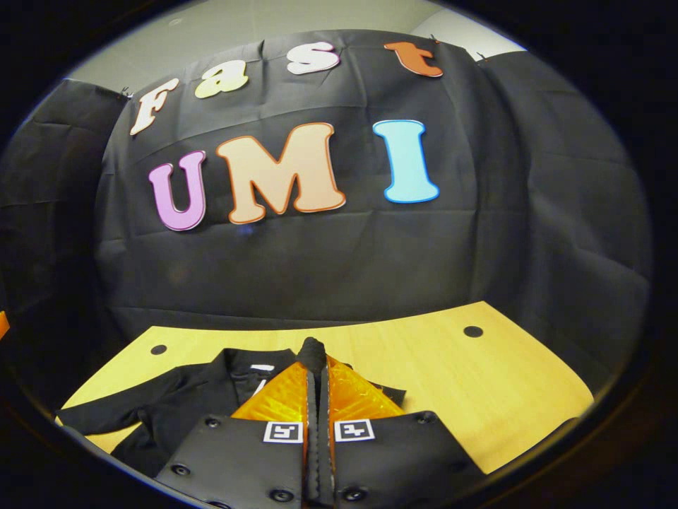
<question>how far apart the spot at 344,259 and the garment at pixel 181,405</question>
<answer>Best guess: 607 millimetres.</answer>
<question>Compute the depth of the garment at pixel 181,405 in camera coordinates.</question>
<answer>Around 258 millimetres.</answer>
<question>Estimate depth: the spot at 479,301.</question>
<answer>About 714 millimetres.</answer>
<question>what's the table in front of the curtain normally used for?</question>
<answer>putting things on or working at</answer>
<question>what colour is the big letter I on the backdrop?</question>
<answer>The letter I is light blue with a darker blue edge.</answer>
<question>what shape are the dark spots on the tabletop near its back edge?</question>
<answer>round, like discs</answer>
